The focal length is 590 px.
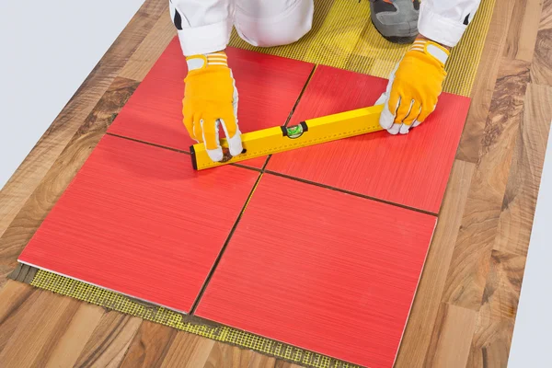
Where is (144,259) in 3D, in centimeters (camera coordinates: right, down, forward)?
(-49, 28, 218)

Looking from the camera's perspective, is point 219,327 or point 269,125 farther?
point 269,125

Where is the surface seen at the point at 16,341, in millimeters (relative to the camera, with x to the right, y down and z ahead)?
(-902, 548, 2037)

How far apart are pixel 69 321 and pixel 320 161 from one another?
1.14 m

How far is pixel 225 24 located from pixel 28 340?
54.6 inches

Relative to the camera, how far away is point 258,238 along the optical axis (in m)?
2.21

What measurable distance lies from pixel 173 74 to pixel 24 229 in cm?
97

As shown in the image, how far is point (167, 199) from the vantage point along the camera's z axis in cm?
233

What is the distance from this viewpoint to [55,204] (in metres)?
2.36

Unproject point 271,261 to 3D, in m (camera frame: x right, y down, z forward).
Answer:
(-0.02, 0.29, 2.16)

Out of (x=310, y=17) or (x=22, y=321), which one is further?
(x=310, y=17)

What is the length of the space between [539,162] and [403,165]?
0.58 m

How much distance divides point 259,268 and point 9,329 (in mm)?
906

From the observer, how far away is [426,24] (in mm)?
2316

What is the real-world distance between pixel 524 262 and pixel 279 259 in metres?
0.92

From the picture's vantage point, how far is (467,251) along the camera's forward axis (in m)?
2.22

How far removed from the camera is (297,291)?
2094 millimetres

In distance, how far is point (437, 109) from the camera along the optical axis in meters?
2.60

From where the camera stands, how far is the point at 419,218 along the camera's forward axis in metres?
2.27

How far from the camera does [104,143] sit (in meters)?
2.54
